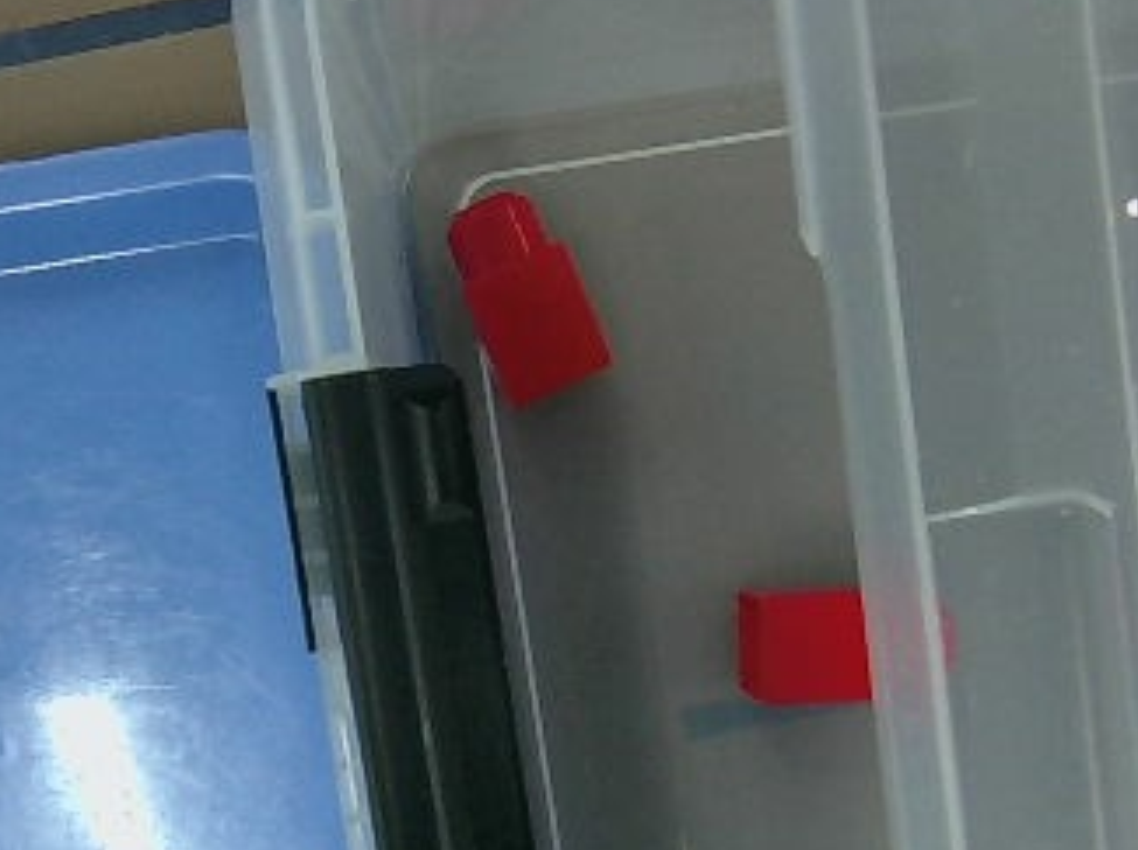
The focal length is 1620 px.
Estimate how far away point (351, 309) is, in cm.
31.7
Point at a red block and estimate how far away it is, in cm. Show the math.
Pixel: (530, 299)
Edge pixels: (486, 198), (564, 393)
Apparent size = sqrt((564 - 486)^2 + (393 - 198)^2) = 210 px
Actual size ≈ 5.9 cm
Distance = focal length * actual size / apparent size = 1620 * 5.9 / 210 = 45.5 cm
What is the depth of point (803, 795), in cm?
49.2
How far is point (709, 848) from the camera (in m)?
0.492
